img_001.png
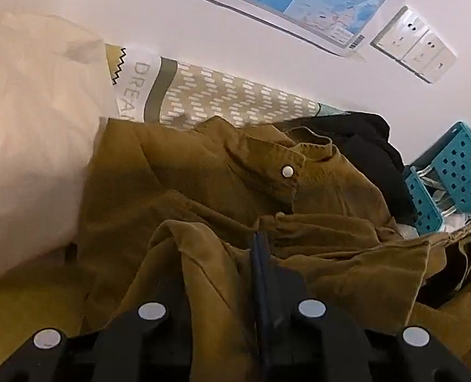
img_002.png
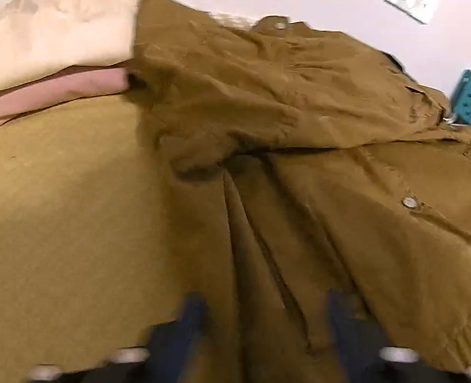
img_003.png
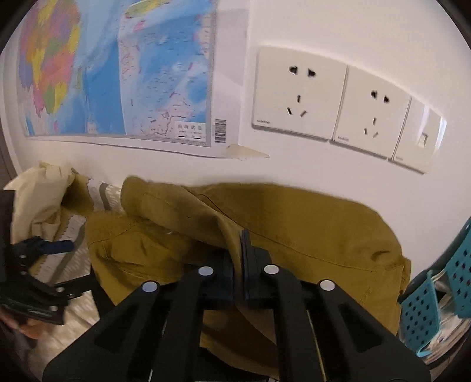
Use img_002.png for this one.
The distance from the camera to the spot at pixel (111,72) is 9.4 inches.
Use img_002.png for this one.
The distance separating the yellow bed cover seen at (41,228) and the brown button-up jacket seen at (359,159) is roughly 9.9 inches.
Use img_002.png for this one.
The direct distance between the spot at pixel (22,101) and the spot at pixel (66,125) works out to 2.0 inches.
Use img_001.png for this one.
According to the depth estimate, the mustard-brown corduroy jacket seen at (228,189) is 13.1 inches from the camera.
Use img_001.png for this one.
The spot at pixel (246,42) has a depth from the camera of 16.3 inches.
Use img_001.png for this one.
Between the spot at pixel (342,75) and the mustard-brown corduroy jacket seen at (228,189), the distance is 13.1 inches.
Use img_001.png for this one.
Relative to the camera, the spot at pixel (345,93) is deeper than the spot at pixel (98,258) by 13.9 inches.
